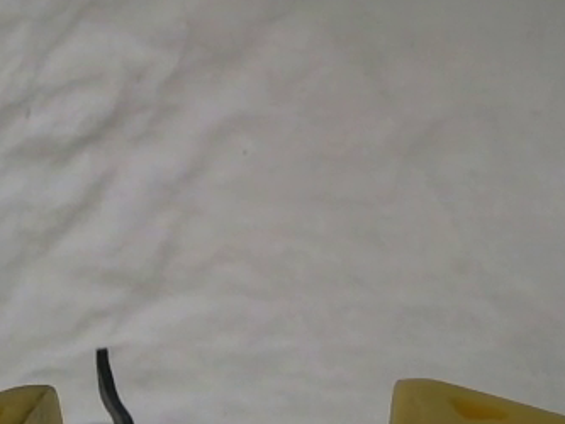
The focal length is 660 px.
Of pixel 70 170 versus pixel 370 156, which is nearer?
pixel 370 156

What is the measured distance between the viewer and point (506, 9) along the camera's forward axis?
7.25 inches

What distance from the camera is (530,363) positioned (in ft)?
0.66

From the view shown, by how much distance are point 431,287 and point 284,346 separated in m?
0.06

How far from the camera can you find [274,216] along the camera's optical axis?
22.5cm

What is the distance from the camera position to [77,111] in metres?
0.25

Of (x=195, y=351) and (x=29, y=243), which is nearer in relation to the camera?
(x=195, y=351)

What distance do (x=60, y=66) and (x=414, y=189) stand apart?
0.469 feet

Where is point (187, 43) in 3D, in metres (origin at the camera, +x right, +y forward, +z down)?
(-0.033, 0.225, -0.059)

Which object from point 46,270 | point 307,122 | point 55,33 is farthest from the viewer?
point 46,270

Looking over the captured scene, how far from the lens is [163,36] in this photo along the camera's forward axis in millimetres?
228

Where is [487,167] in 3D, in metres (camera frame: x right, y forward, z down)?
(0.058, 0.195, -0.013)

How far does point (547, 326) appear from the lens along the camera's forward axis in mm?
198

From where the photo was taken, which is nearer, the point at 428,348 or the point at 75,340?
the point at 428,348

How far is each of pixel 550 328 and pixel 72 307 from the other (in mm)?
178

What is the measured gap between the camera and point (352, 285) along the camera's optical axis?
0.22 meters

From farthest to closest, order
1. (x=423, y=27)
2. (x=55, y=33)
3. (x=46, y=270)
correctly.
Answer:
1. (x=46, y=270)
2. (x=55, y=33)
3. (x=423, y=27)

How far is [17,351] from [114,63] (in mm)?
138

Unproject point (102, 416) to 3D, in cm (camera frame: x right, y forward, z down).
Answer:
(-7.5, 27.4, 8.4)

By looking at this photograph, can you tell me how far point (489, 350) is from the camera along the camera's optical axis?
206mm

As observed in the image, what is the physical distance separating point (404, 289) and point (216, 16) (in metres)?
0.11

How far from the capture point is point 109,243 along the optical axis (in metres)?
0.26
